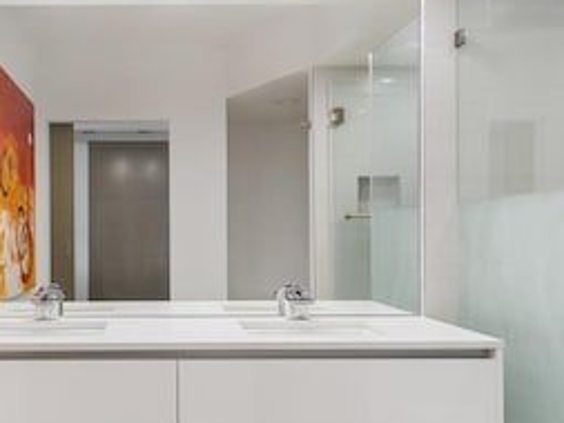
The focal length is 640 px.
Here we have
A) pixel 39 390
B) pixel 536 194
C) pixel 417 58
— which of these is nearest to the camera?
pixel 39 390

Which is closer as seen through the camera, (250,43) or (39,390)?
(39,390)

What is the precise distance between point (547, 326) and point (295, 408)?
0.74 metres

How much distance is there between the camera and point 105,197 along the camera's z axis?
2.14 metres

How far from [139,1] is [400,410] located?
152cm

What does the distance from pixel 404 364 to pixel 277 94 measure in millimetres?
970

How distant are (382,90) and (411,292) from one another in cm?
71

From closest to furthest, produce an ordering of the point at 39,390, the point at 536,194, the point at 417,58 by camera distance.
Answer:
the point at 39,390, the point at 536,194, the point at 417,58

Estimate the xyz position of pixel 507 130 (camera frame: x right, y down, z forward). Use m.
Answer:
(0.65, -0.24, 2.15)

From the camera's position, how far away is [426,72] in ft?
7.90

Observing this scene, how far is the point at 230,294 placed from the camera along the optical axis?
2.23m

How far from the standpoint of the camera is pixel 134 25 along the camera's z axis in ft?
7.10

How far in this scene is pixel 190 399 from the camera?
170 cm

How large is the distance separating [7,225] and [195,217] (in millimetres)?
668

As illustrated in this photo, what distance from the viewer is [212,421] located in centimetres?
171

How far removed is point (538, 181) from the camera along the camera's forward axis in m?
2.01

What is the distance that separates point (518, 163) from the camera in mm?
2096

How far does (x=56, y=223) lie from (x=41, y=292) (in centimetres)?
25

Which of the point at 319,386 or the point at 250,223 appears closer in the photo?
the point at 319,386

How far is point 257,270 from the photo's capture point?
2.24 m

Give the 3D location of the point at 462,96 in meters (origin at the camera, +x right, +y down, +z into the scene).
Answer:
(0.58, -0.38, 2.38)

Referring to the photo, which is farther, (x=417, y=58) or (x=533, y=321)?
(x=417, y=58)

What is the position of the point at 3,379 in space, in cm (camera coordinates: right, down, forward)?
(-74, 45, 159)
